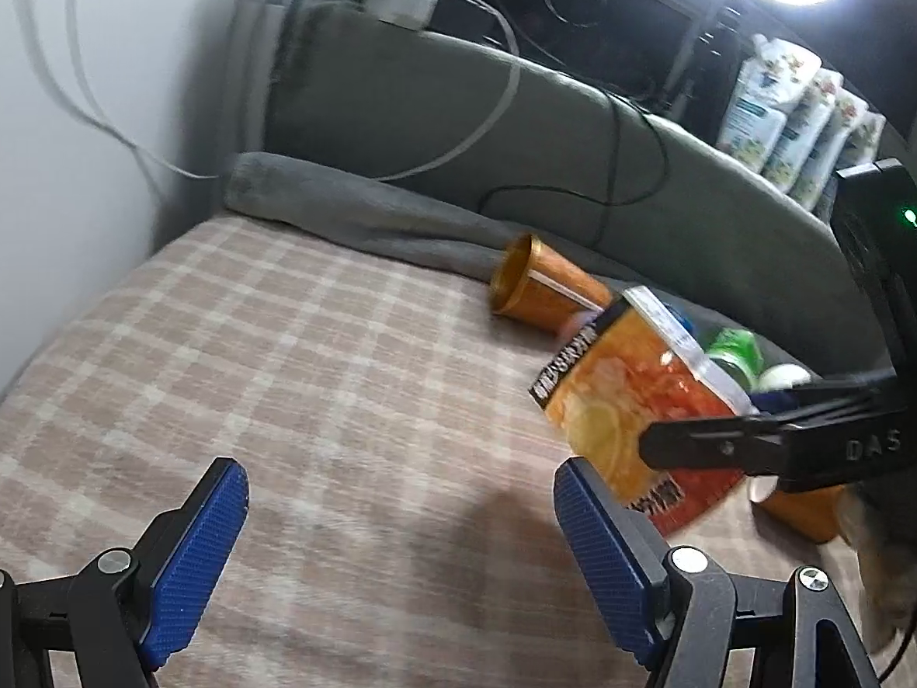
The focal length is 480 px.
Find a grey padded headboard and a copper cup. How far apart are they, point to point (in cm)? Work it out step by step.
Grey padded headboard: pixel (369, 98), depth ≈ 39.0 cm
Copper cup: pixel (537, 287), depth ≈ 34.5 cm
Gap across the image ≈ 21.9 cm
Depth gap = 39.0 - 34.5 = 4.5 cm
Straight-line distance = sqrt(gap across the image^2 + depth gap^2) = sqrt(21.9^2 + 4.5^2) = 22.4 cm
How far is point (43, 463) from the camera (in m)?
0.17
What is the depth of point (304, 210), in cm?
39.3
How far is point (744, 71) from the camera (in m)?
0.49
